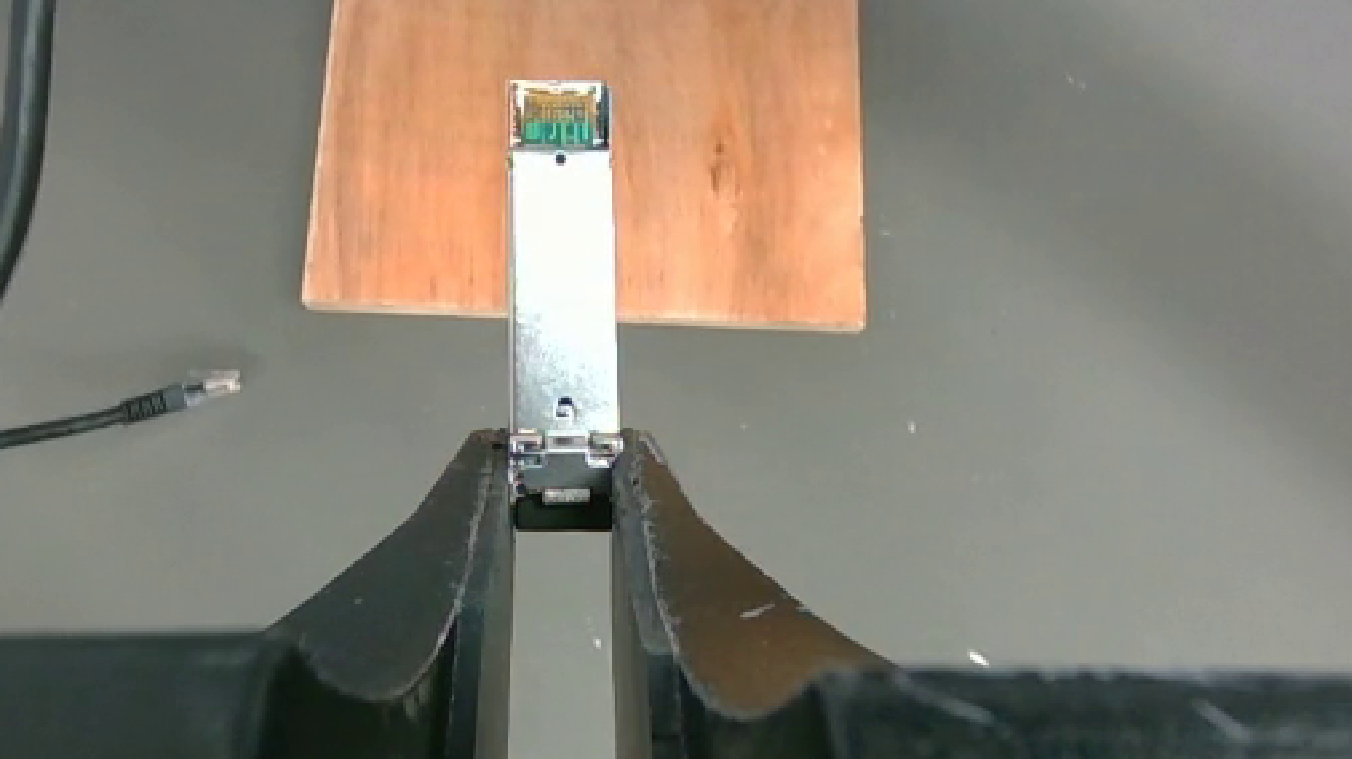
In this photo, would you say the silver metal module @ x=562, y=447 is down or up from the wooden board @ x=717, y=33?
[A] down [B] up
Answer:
A
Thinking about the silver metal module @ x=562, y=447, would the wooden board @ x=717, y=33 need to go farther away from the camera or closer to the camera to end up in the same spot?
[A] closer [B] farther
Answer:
A
